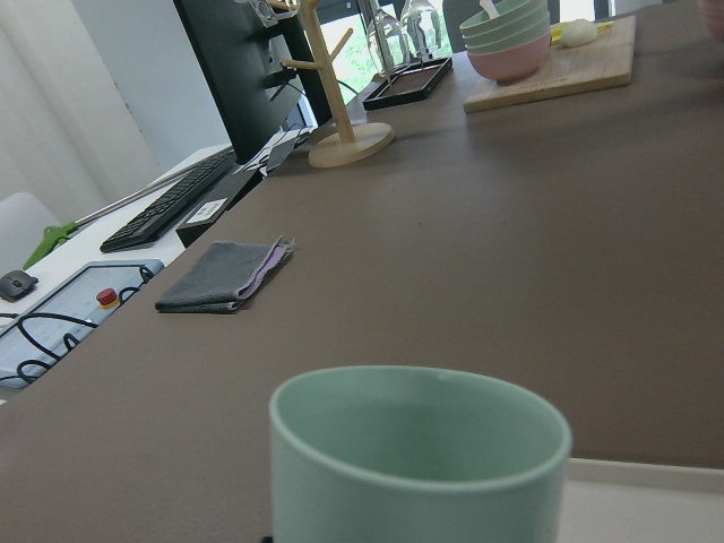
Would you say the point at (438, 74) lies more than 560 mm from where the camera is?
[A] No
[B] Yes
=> B
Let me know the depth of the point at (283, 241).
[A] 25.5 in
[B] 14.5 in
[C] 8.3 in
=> A
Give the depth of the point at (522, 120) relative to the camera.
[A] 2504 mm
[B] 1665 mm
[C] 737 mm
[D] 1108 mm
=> C
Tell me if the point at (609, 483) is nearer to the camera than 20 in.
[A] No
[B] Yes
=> B
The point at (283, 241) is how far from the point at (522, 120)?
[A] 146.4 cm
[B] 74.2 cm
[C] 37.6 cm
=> C
